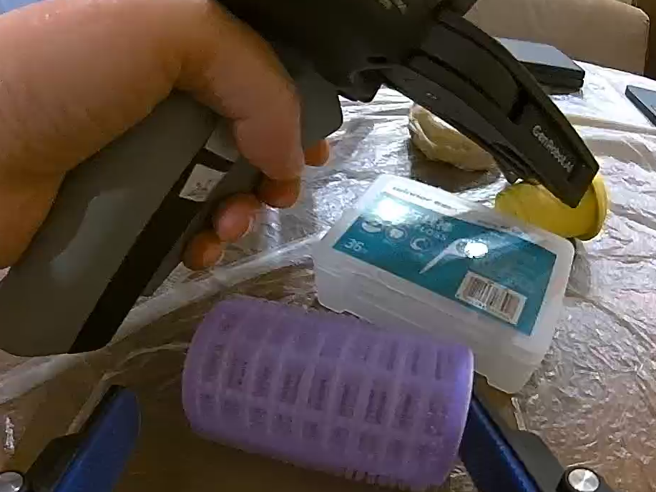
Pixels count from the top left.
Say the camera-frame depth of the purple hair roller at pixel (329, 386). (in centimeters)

10.2

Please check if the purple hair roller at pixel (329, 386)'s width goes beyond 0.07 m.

nope

